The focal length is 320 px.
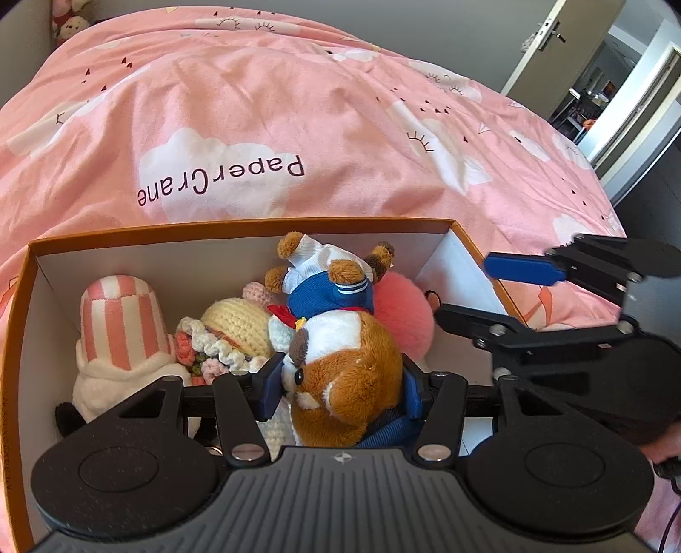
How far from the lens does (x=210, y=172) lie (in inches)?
10.26

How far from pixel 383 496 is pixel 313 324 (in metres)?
0.084

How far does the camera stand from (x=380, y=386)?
107mm

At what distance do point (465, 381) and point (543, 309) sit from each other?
0.283 metres

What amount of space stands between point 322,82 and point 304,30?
474 mm

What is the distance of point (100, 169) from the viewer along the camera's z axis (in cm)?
23.8

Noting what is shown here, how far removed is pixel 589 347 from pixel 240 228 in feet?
0.596

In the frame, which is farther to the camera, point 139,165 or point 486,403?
point 139,165

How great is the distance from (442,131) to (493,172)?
11.0 centimetres

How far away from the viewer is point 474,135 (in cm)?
53.5

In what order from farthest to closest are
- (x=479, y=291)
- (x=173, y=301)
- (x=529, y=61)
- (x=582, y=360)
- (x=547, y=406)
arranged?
(x=529, y=61), (x=479, y=291), (x=173, y=301), (x=582, y=360), (x=547, y=406)

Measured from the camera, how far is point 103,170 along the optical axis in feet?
0.790

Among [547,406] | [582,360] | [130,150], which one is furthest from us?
[130,150]

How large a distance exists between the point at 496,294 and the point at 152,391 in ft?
0.698

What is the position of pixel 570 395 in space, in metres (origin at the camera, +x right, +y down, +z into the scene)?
(0.083, 0.040, 0.088)

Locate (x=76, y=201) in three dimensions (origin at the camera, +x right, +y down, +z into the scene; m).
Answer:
(-0.258, -0.081, 0.220)

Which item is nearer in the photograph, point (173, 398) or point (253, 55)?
point (173, 398)

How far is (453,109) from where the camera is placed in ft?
1.850

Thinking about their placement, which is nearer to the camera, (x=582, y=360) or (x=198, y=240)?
(x=582, y=360)

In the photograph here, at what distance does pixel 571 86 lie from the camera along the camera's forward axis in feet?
5.124

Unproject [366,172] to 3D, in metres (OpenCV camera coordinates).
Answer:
(0.025, -0.115, 0.310)

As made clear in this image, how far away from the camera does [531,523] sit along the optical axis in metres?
0.035

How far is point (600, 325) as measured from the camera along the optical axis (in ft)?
0.338
